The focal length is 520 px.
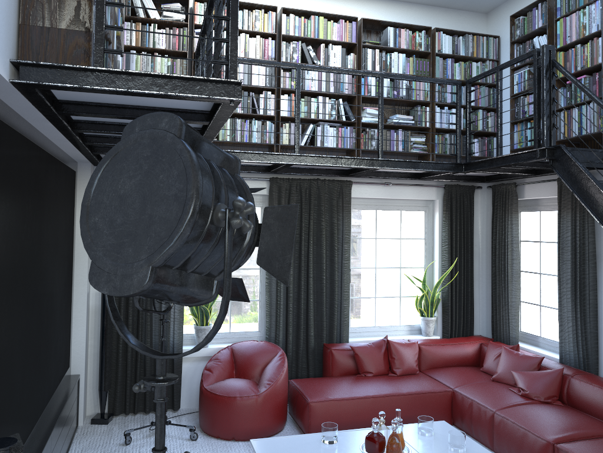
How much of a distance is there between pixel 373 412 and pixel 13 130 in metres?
3.70

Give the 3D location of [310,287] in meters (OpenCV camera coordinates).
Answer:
(0.09, 0.88, 5.58)

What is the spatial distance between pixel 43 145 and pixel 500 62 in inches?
200

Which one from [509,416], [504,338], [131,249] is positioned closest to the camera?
[131,249]

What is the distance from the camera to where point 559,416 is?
413 cm

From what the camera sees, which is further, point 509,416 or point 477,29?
point 477,29

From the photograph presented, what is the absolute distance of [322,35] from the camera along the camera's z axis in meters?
5.58

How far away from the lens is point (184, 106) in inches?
112

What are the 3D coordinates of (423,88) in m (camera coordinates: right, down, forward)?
(1.38, -1.32, 5.88)

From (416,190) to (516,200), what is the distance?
1100 mm

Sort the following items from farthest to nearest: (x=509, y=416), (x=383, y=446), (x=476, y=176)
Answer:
(x=476, y=176), (x=509, y=416), (x=383, y=446)

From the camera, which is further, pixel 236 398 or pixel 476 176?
pixel 476 176

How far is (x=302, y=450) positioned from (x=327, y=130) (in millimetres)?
3136

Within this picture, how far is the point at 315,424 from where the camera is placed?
4560 millimetres

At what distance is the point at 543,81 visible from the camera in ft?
13.7

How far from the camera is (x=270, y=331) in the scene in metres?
5.49

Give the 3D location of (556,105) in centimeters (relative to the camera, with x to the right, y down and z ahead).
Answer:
(241, -95, 493)

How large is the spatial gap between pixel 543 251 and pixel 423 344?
1.63 metres

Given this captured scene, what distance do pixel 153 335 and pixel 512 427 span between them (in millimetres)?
3346

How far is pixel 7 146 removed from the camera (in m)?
2.55

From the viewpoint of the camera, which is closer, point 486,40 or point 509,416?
point 509,416

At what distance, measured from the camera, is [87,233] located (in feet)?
3.52

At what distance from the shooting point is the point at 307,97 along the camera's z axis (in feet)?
18.1
